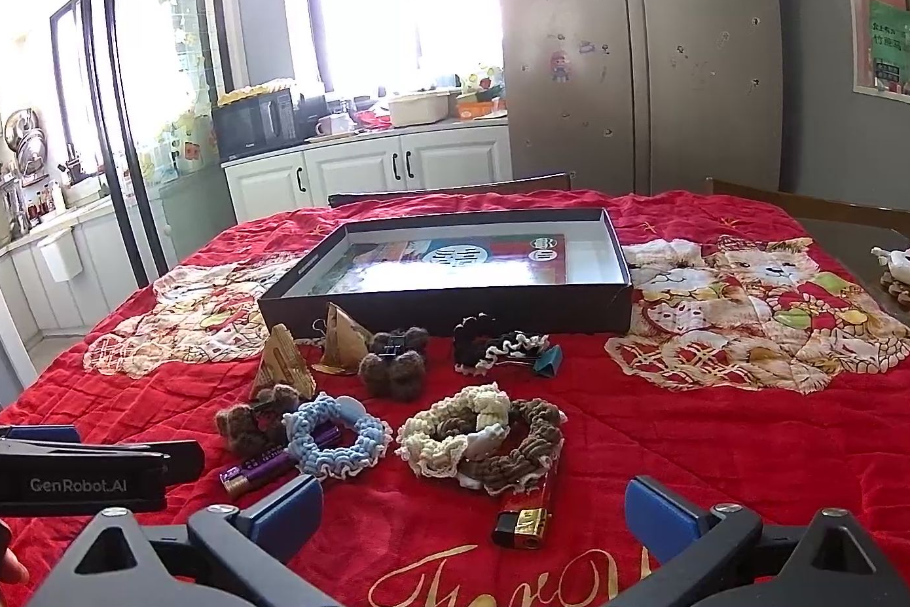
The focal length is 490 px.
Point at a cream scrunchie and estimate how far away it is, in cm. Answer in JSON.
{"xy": [433, 458], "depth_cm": 25.5}
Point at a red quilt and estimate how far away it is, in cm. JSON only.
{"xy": [855, 458], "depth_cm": 22.7}
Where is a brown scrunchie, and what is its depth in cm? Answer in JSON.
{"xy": [502, 473], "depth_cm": 23.8}
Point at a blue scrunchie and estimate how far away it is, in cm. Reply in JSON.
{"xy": [316, 461], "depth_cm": 25.8}
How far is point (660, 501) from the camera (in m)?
0.11
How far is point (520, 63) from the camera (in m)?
1.29
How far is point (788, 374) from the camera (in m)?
0.30
